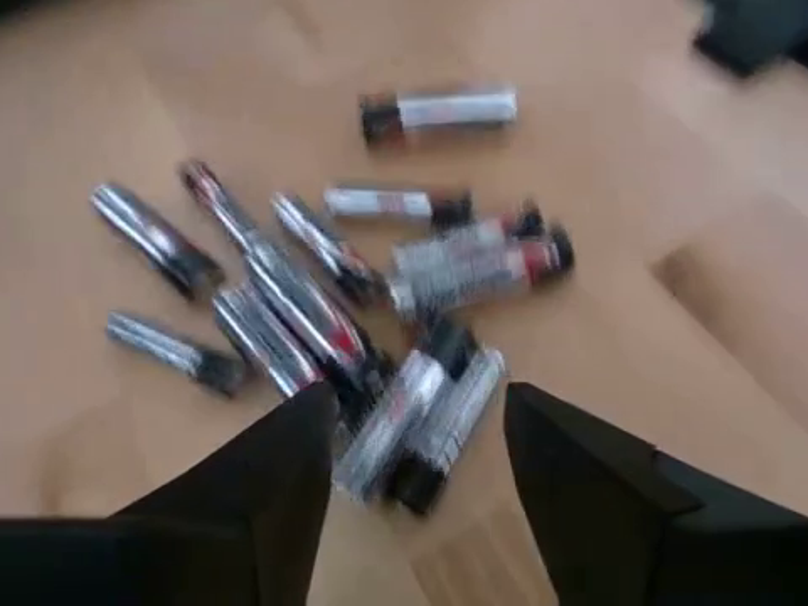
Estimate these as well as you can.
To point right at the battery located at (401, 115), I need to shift 0.4 centimeters to the left and 5.4 centimeters up.
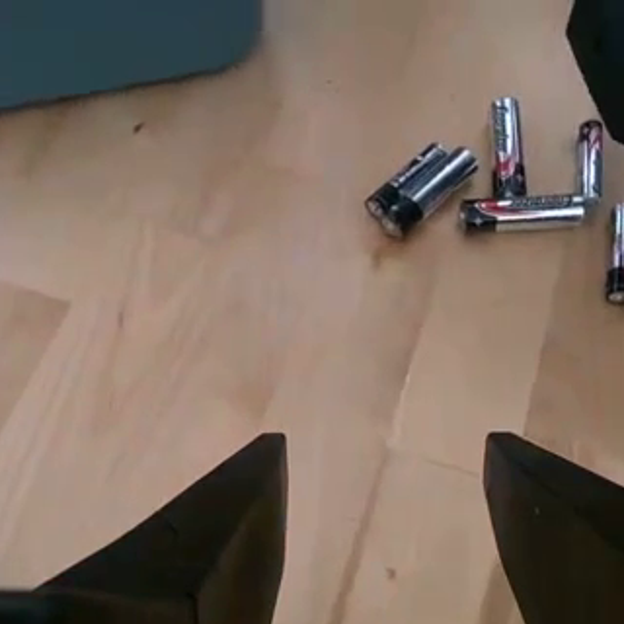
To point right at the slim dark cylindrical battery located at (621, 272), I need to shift 10.6 centimeters to the right and 0.2 centimeters up.
